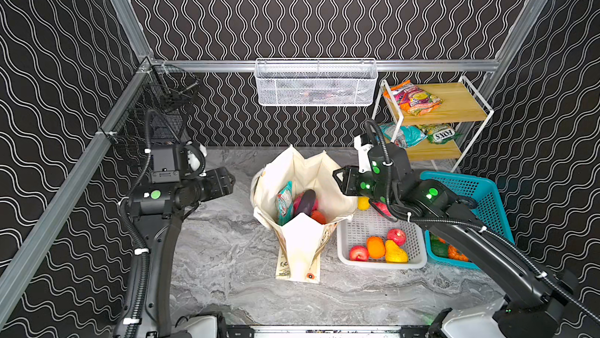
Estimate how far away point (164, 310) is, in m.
0.416
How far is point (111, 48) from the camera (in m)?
0.775
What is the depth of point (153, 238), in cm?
43.1
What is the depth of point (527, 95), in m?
0.839
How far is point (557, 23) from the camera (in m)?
0.744
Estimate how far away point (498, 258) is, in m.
0.429
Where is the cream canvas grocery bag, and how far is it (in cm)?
(298, 242), 70.5 cm
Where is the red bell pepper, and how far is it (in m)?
(315, 215), 0.893 m
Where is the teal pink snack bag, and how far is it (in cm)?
(285, 199), 87.6 cm
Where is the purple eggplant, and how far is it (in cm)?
(309, 197), 93.2 cm
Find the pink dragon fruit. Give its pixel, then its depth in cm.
(297, 199), 96.6 cm
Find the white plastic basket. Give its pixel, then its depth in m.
(357, 231), 0.973 m
